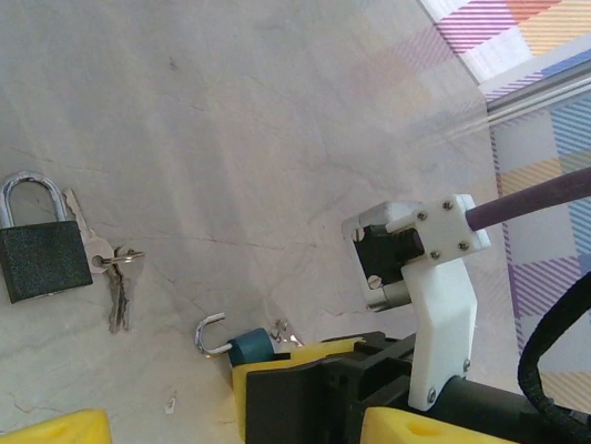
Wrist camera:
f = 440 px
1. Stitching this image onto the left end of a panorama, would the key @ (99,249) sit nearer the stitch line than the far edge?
no
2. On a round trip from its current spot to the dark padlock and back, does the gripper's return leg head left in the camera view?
no
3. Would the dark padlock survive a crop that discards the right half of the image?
yes
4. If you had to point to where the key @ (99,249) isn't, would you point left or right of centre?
right
